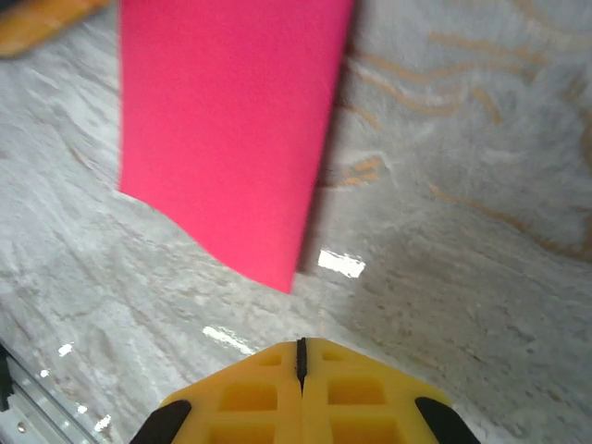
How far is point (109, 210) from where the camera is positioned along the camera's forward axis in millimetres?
161

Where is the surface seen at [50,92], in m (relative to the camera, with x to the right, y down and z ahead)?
(-0.114, -0.060, 0.166)

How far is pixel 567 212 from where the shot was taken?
6.8cm

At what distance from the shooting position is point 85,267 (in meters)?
0.19

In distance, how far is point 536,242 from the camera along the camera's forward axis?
0.07m

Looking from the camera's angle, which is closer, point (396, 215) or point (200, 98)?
point (396, 215)

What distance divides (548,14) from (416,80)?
2.4 centimetres

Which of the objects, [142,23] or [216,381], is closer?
[216,381]

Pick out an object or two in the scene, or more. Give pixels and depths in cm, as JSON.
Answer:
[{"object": "paper", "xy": [231, 129], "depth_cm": 10.9}]

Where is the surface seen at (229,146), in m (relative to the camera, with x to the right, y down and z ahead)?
(-0.021, -0.023, 0.111)

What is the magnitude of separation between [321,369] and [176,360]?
106 millimetres

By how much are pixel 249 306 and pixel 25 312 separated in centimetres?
22.7

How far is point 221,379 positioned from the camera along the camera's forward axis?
0.07 metres

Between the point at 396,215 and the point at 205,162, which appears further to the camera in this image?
the point at 205,162

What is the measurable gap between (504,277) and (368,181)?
37 millimetres

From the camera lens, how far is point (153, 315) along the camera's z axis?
0.16 metres

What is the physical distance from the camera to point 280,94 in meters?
0.10

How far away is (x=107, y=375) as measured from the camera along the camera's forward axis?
0.664 feet
